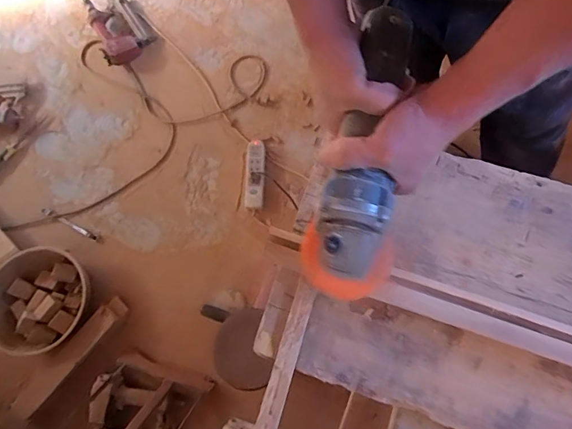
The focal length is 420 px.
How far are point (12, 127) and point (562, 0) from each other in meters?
1.54

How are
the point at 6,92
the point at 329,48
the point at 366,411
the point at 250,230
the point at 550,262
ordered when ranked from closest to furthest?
the point at 329,48 < the point at 550,262 < the point at 366,411 < the point at 250,230 < the point at 6,92

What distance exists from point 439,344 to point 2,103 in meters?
1.50

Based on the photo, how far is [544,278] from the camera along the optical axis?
462mm

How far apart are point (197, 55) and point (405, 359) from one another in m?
1.23

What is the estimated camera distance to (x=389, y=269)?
43.6cm

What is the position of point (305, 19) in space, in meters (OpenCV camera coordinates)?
(0.018, -0.175, 0.361)

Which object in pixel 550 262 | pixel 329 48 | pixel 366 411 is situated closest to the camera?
pixel 329 48

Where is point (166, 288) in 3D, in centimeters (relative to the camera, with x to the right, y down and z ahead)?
(-32.9, 20.5, 126.1)

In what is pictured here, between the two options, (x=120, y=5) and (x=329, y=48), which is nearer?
(x=329, y=48)

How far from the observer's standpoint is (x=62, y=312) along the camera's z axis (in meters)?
1.22

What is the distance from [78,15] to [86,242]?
2.653ft

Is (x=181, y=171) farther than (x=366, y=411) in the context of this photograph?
Yes

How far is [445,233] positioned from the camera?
485 millimetres

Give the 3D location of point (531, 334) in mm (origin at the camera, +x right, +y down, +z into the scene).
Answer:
(250, 121, 409)

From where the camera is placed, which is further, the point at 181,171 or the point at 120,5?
the point at 120,5

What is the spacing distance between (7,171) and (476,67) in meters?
1.46

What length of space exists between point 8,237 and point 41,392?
45.2 centimetres

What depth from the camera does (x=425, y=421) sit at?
49.5 centimetres

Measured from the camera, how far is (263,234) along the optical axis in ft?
4.11

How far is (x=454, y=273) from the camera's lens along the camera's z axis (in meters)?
0.48

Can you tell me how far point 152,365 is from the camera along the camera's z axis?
46.10 inches

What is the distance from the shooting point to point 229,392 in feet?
4.08
